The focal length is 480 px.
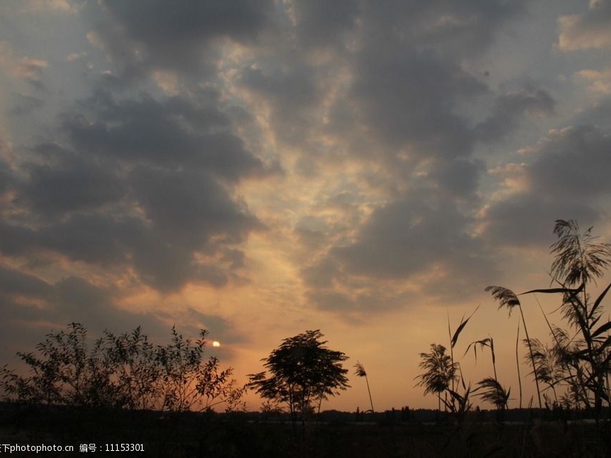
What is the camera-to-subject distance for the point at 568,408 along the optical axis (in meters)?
4.49

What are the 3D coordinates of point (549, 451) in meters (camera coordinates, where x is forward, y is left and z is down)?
(4.44, -2.31, 2.12)

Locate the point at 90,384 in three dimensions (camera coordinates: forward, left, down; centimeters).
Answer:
(1172, 520, 378)

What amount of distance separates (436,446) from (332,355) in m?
20.5

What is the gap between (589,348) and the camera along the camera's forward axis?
159 inches

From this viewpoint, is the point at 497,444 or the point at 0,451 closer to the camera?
the point at 497,444

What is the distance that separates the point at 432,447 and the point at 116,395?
830cm

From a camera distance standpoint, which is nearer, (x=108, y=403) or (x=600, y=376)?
(x=600, y=376)

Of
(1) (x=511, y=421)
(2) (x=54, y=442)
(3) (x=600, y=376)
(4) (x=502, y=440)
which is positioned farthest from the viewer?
(2) (x=54, y=442)

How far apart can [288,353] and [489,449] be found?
23.0 meters

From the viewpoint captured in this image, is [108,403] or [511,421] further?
[108,403]

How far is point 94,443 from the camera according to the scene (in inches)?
377

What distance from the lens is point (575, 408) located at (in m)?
4.54

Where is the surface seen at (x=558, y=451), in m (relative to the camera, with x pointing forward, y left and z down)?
(4.44, -2.40, 2.12)

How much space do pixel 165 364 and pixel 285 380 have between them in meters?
16.2

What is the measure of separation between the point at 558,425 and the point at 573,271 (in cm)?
351

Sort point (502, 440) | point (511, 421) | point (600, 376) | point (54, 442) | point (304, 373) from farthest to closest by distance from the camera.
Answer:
1. point (304, 373)
2. point (54, 442)
3. point (511, 421)
4. point (502, 440)
5. point (600, 376)

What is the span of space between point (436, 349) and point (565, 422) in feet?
17.9

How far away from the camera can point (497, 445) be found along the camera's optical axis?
4.34 meters

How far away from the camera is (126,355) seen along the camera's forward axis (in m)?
12.1

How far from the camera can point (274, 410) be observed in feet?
54.8

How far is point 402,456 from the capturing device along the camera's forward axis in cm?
599

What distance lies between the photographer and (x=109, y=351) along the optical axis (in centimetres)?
1208
